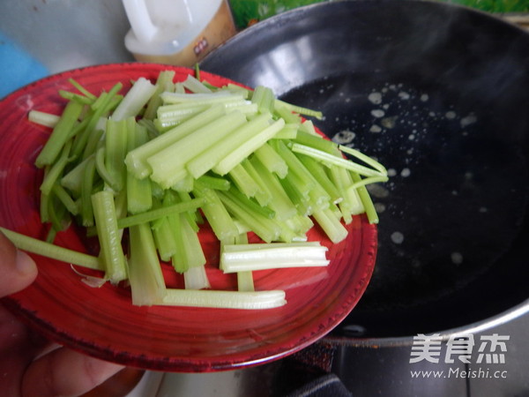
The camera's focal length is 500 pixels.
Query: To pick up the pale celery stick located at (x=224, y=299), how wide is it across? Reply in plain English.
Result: Edge to edge, the pale celery stick located at (x=224, y=299) spans 0.007 m.
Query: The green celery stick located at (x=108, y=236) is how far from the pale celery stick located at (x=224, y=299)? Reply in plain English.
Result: The green celery stick located at (x=108, y=236) lies at a distance from the pale celery stick located at (x=224, y=299) of about 0.058 m.
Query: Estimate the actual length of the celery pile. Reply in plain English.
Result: In the real world, the longest dimension of the celery pile is about 0.166 m.
